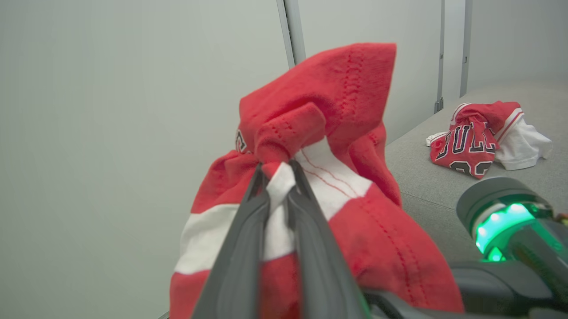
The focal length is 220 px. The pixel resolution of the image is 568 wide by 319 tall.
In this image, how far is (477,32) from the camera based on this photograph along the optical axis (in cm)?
112.6

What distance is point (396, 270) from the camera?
0.243ft

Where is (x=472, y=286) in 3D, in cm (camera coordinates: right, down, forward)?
(6.6, 4.7, 7.1)

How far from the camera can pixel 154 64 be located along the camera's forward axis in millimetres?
474

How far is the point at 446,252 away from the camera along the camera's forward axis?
38.2 centimetres

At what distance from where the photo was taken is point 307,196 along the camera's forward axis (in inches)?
3.07

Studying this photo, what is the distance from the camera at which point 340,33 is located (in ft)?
2.520

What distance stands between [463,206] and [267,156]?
131mm

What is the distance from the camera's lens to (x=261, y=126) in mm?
91

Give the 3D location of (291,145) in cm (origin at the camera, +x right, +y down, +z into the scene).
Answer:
(0.3, -0.3, 9.0)

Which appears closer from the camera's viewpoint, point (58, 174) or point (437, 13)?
point (58, 174)

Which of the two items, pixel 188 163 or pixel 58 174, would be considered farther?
pixel 188 163

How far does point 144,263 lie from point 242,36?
0.651 meters

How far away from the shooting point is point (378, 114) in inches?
3.71

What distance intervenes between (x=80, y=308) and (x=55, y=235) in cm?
20.1

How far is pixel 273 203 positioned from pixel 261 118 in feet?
0.121

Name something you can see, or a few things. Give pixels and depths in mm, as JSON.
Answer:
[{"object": "light grey fabric seat", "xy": [417, 190], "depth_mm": 441}, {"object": "red-and-white striped garment", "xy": [337, 102], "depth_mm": 93}, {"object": "lettered red jersey", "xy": [466, 148], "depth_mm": 413}]

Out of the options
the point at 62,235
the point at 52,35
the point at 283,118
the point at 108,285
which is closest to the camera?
the point at 283,118
